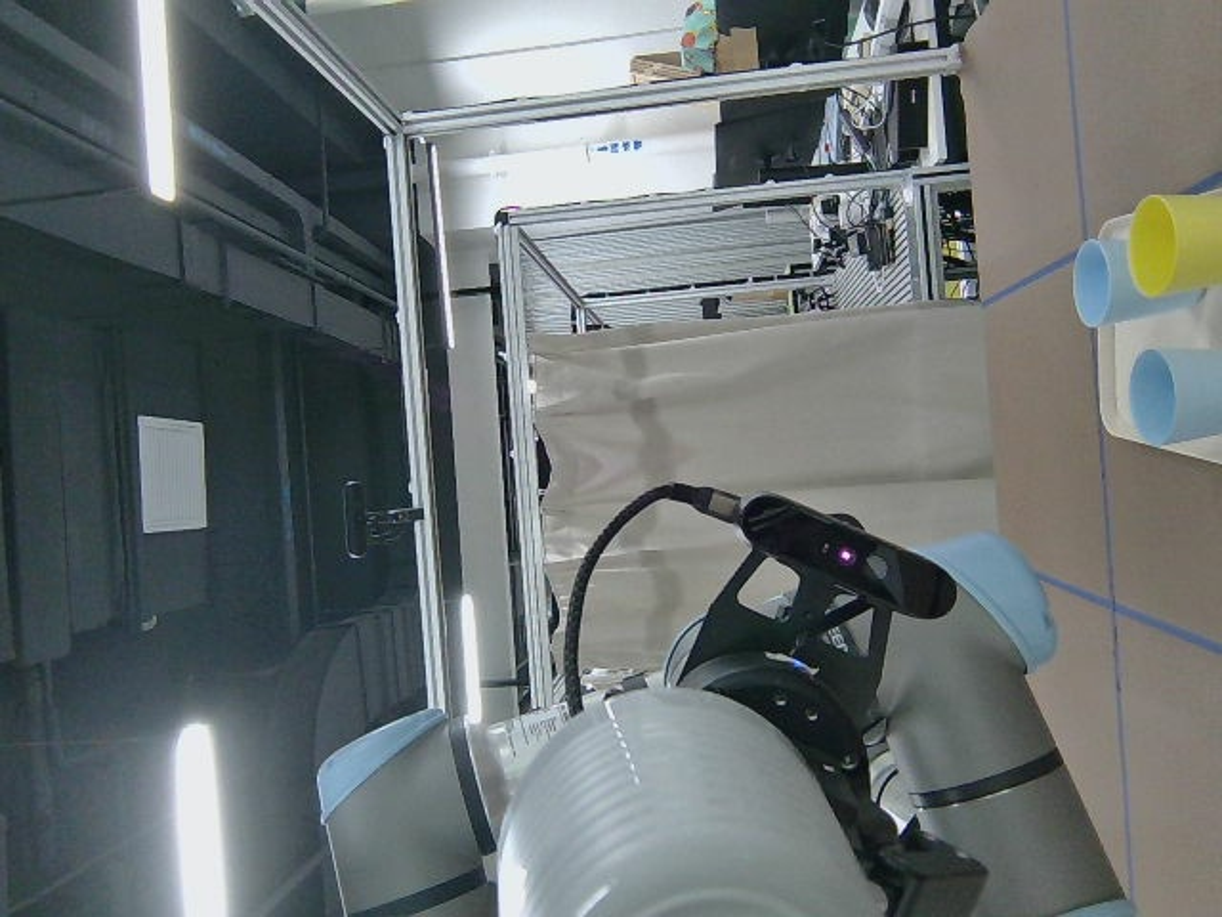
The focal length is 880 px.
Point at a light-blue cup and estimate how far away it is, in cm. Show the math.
Pixel: (1173, 383)
Edges: (1176, 350), (1176, 442)
Size in the image = 442 − 350 = 92 px
Actual size ≈ 6.8 cm
Distance = focal length × actual size / size in the image = 880 × 6.8 / 92 = 65.0 cm
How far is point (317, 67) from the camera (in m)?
1.22
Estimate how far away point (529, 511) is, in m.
2.01
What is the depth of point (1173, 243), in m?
0.67
